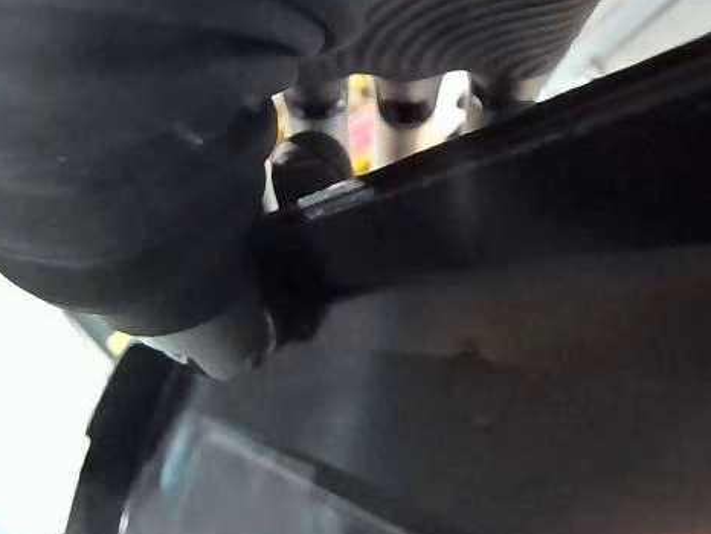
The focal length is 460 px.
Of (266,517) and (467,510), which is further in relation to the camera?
(266,517)

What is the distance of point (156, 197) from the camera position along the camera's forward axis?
65 millimetres

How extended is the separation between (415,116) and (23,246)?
8.7 centimetres

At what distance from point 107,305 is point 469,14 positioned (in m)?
0.07

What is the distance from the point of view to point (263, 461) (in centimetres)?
12.5

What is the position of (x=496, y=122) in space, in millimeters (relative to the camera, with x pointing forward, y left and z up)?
(75, -23, 23)

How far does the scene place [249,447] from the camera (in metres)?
0.13

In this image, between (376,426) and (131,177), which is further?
(376,426)

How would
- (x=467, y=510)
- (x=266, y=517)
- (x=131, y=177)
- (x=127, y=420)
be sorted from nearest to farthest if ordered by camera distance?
(x=131, y=177) → (x=467, y=510) → (x=266, y=517) → (x=127, y=420)

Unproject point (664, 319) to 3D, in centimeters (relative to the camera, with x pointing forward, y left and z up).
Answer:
(7.3, -4.7, -0.8)

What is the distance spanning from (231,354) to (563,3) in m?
0.09

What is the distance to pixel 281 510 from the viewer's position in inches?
4.53

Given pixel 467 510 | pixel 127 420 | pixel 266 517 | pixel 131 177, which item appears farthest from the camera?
pixel 127 420

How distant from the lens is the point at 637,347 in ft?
0.24

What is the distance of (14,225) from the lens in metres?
0.06

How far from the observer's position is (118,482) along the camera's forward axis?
172 mm

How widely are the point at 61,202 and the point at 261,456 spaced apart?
3.55 inches

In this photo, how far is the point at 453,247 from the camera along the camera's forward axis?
0.289ft

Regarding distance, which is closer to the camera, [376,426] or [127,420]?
[376,426]

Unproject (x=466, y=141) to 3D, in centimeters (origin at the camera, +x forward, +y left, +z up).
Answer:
(7.7, -1.8, 2.1)

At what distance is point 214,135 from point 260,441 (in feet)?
0.30

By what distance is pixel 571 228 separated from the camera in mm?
77
